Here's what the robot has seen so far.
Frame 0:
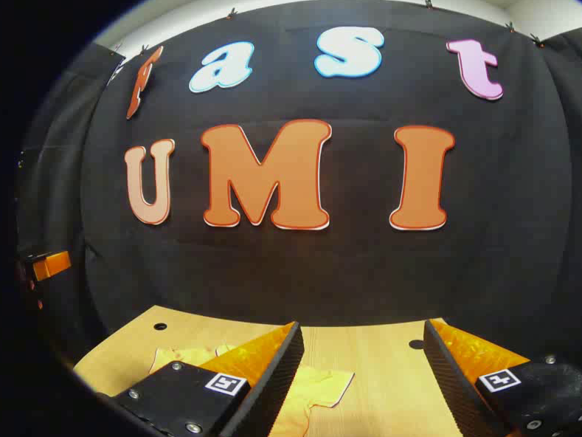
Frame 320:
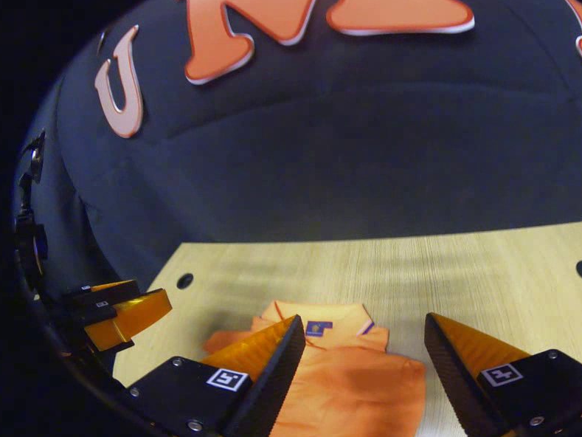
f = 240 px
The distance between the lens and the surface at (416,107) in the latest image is 214 millimetres.
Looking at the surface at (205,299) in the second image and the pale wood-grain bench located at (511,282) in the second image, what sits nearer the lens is the pale wood-grain bench located at (511,282) in the second image.
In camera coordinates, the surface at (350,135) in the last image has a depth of 276 millimetres.
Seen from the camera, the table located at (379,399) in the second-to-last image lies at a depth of 325 millimetres.
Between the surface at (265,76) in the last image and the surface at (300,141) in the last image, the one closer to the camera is the surface at (265,76) in the last image.
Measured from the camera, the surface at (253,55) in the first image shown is 553 millimetres away.
